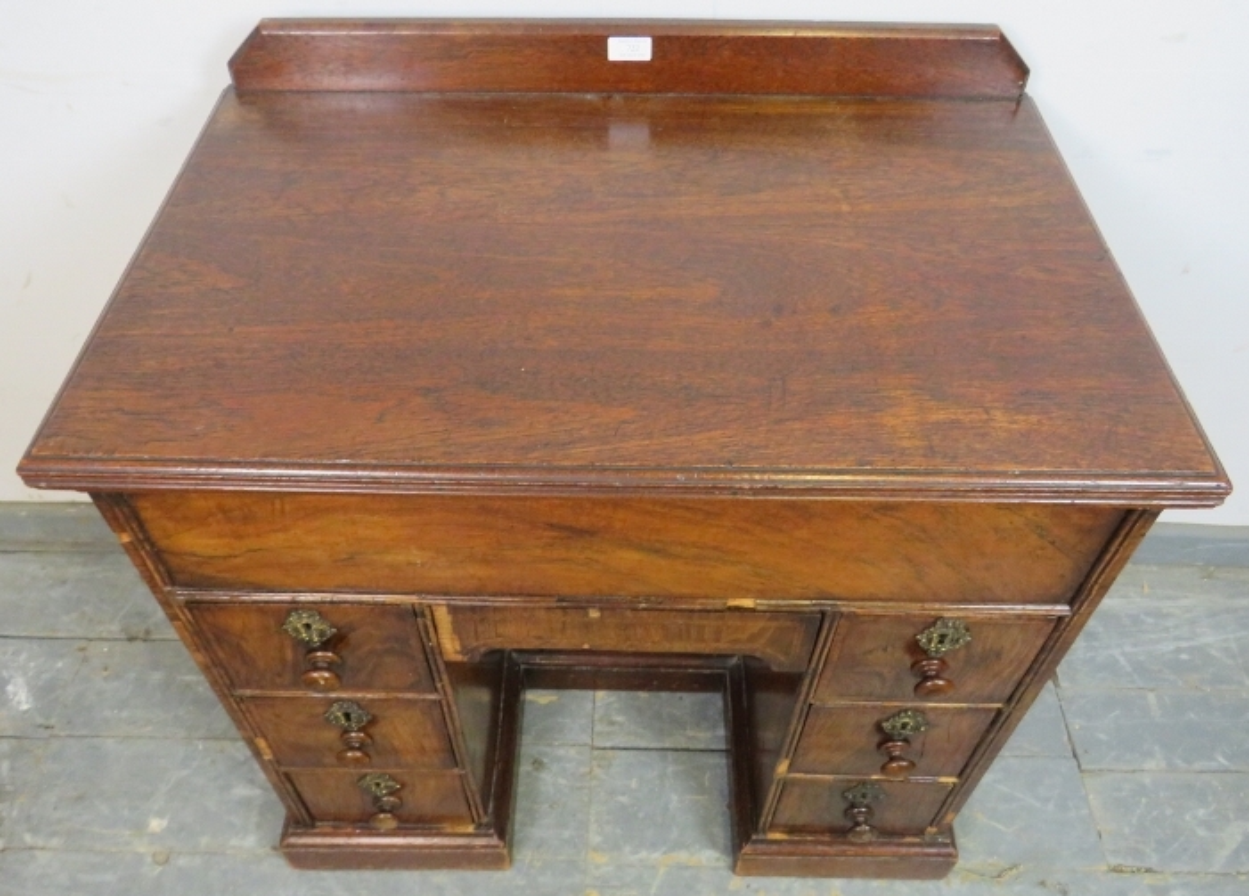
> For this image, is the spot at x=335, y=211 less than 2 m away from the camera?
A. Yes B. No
A
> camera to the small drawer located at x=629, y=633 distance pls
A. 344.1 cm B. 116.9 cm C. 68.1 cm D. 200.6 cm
B
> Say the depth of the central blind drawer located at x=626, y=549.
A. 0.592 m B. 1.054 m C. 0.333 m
B
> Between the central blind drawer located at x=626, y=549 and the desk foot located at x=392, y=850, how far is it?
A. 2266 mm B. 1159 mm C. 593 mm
C
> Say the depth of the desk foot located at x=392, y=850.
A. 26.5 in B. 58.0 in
B
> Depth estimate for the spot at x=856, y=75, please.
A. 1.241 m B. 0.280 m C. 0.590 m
A
